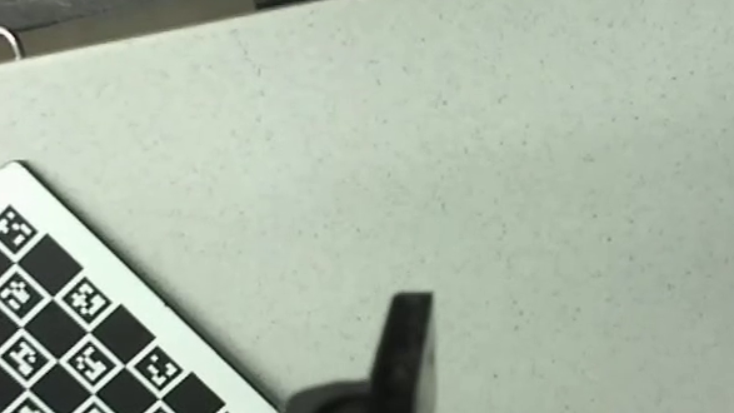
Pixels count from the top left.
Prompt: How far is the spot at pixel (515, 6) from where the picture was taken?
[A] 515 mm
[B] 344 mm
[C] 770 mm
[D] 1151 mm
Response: A

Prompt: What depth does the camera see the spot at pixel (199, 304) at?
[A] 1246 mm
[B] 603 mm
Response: B

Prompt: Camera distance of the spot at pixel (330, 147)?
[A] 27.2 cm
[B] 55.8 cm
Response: B

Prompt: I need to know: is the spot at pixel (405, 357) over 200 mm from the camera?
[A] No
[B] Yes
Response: A

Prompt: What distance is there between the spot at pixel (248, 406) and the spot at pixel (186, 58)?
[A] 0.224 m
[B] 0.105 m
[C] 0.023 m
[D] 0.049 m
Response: A

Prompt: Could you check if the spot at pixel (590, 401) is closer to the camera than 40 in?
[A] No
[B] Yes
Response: B

